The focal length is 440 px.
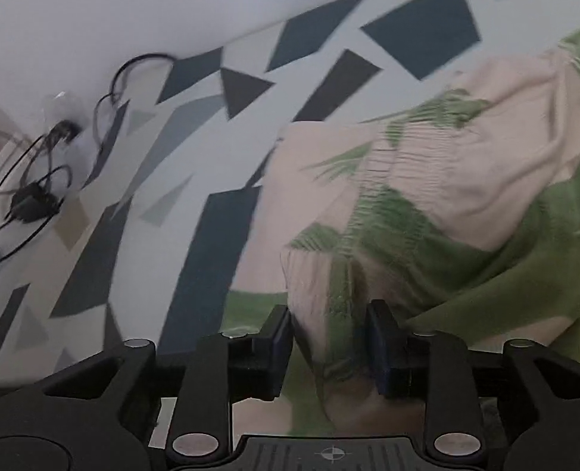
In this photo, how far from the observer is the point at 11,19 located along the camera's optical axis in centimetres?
55.0

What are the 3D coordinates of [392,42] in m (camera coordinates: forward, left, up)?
(0.331, -0.082, 0.156)

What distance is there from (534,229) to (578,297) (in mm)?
26

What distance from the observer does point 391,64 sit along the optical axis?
0.315 m

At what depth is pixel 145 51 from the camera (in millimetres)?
571

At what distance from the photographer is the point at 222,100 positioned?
0.432 m

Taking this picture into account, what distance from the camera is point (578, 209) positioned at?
12.3 centimetres

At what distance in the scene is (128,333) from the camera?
0.295 meters

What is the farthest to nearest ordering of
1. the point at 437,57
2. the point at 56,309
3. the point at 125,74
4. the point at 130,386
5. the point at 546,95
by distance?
the point at 125,74
the point at 56,309
the point at 437,57
the point at 546,95
the point at 130,386

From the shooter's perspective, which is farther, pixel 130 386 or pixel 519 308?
pixel 519 308

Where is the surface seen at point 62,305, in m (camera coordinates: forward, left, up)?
(0.379, 0.216, -0.068)

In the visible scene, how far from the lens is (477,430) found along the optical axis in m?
0.059

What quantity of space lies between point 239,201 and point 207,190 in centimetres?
4.5

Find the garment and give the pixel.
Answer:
[557, 162]

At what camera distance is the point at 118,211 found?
42.3 cm

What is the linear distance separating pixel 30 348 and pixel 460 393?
0.413m

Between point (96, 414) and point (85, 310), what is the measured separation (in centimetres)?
32.2

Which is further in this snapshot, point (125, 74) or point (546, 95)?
point (125, 74)
